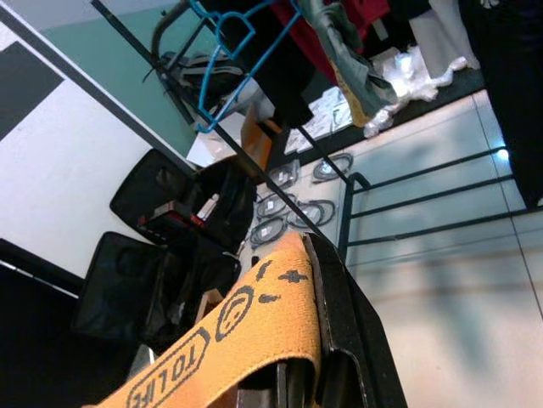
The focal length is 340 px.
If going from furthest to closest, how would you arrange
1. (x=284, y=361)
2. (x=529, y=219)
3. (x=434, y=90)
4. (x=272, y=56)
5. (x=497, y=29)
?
(x=434, y=90), (x=529, y=219), (x=272, y=56), (x=497, y=29), (x=284, y=361)

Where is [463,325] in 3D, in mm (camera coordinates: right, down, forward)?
(461, 302, 820)

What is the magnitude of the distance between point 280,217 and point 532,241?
2.838ft

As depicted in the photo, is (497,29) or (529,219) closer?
(497,29)

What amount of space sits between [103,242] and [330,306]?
4.921 ft

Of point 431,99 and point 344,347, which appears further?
point 431,99

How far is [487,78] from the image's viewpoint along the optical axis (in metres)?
0.568

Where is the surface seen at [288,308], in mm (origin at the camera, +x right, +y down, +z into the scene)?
(4, 23, 72)

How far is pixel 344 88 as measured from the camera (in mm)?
570

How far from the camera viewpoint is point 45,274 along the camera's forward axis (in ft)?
4.074

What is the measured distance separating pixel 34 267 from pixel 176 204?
53.5 cm

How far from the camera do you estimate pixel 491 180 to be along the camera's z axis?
910 millimetres

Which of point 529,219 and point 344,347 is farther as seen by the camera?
point 529,219

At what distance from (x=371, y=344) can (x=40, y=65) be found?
1.725m

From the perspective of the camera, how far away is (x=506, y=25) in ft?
1.609

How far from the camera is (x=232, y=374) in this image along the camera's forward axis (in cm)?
6.7

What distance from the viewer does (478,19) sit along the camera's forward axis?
511 mm

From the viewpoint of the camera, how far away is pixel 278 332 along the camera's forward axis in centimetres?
6.7

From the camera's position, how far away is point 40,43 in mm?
1380

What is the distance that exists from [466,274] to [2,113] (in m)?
1.616

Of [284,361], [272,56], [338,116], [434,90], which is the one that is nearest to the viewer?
[284,361]

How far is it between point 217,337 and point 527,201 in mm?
867

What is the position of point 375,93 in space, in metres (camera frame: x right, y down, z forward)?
(0.159, -0.162, 0.523)
